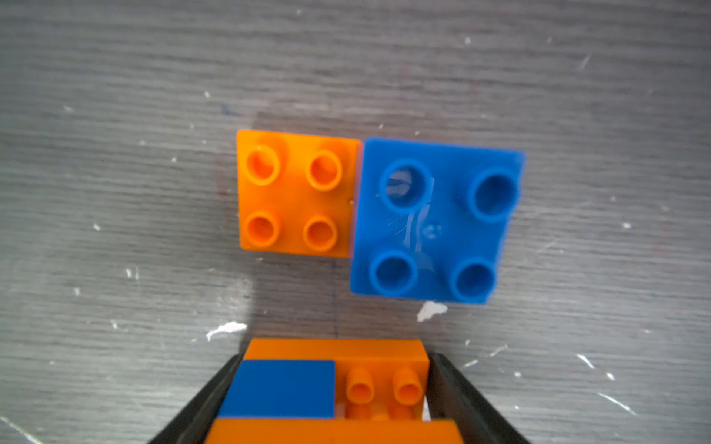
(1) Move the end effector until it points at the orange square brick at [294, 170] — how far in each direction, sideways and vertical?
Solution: Move 0.013 m to the left and 0.071 m up to align with the orange square brick at [294, 170].
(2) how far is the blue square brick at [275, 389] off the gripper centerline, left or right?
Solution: Roughly 0.021 m to the left for the blue square brick at [275, 389].
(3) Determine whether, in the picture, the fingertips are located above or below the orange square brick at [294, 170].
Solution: The fingertips appear below the orange square brick at [294, 170] in the picture.
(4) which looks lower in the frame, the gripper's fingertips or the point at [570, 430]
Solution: In the frame, the point at [570, 430] appears lower than the gripper's fingertips.
